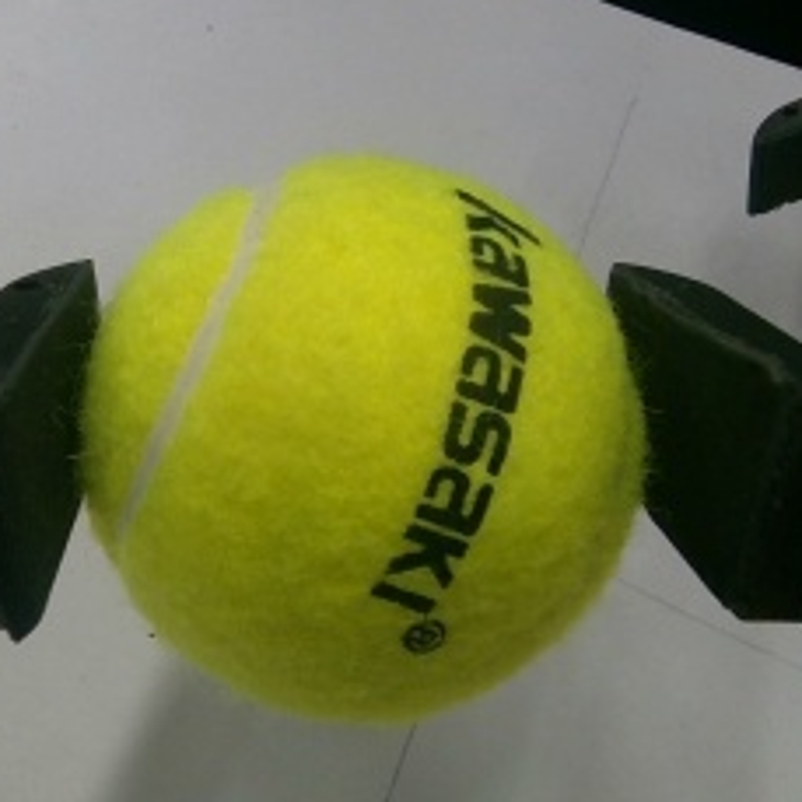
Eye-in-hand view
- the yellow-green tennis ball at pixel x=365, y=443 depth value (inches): 3
